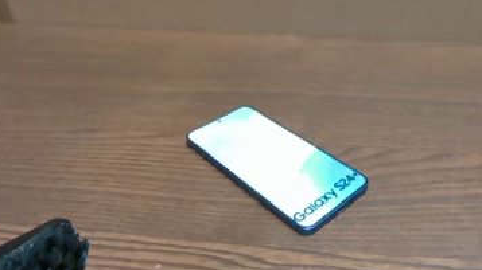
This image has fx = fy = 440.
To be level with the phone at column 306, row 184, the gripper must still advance 0.206 m.
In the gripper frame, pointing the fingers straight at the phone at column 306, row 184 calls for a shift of 0.010 m right and 0.147 m down.
